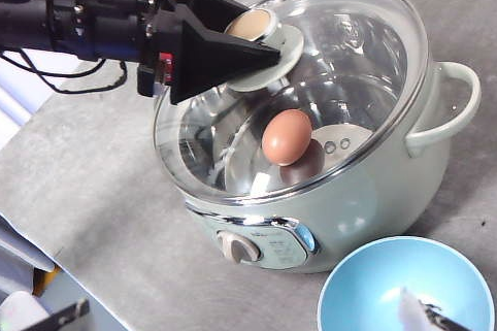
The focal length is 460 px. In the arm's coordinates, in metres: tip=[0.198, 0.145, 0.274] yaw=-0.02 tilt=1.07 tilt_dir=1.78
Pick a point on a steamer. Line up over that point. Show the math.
Steamer: at (378, 199)
Where the gripper would land: below the picture
Offset right in the picture ≈ 0.036 m
Offset up in the picture ≈ 0.165 m
Picture right, in the arm's axes = (cos(yaw), sin(yaw)) = (cos(-0.02), sin(-0.02)) = (1.000, -0.020)
Picture up, in the arm's axes = (-sin(yaw), cos(yaw)) = (0.020, 1.000)
Move = offset right × picture right + offset up × picture up = 0.036 × (1.000, -0.020) + 0.165 × (0.020, 1.000) = (0.039, 0.164) m
Target = tip + move = (0.198, 0.145) + (0.039, 0.164) = (0.237, 0.309) m
Length of the move = √(0.039² + 0.164²) = 0.169 m
Lined up already (within 0.02 m)? 0.169 ≥ 0.02, so no
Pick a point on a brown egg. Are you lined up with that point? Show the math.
Brown egg: at (285, 135)
Where the gripper would land: below the picture
Offset right in the picture ≈ -0.034 m
Offset up in the picture ≈ 0.262 m
Picture right, in the arm's axes = (cos(yaw), sin(yaw)) = (cos(-0.02), sin(-0.02)) = (1.000, -0.020)
Picture up, in the arm's axes = (-sin(yaw), cos(yaw)) = (0.020, 1.000)
Move = offset right × picture right + offset up × picture up = -0.034 × (1.000, -0.020) + 0.262 × (0.020, 1.000) = (-0.029, 0.263) m
Target = tip + move = (0.198, 0.145) + (-0.029, 0.263) = (0.169, 0.408) m
Length of the move = √((-0.029)² + 0.263²) = 0.265 m
Lined up (within 0.02 m)? 0.265 ≥ 0.02, so no
